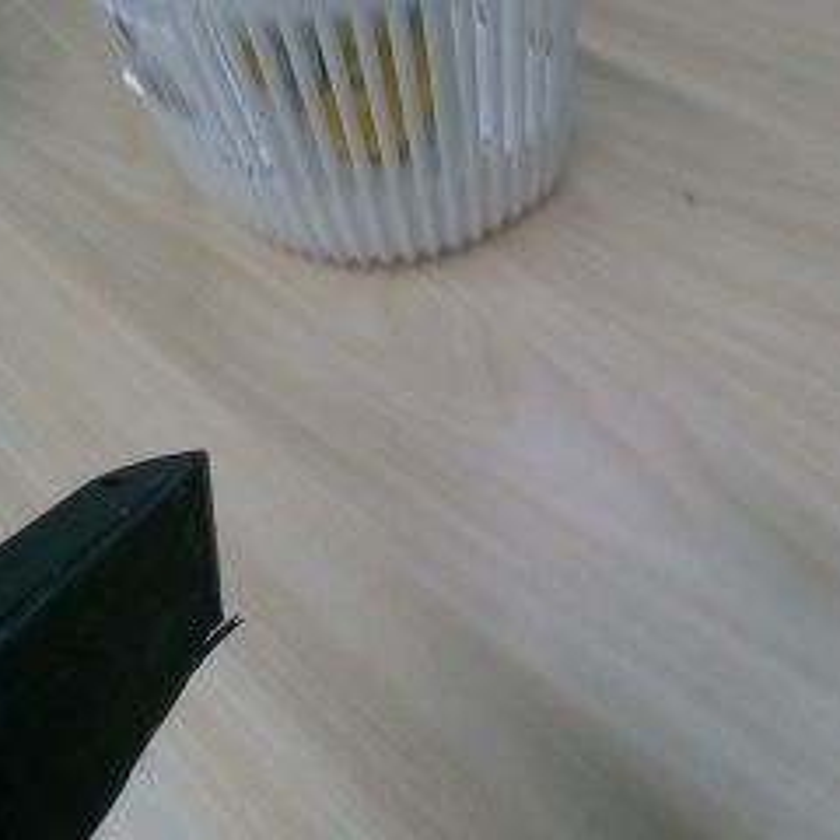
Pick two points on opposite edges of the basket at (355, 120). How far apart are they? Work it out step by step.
Physical size: about 12.1 cm
Edges: (162, 131), (568, 131)
Apparent size = 568 - 162 = 406 px
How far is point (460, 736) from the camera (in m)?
0.162
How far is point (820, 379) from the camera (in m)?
0.208
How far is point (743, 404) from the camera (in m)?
0.205
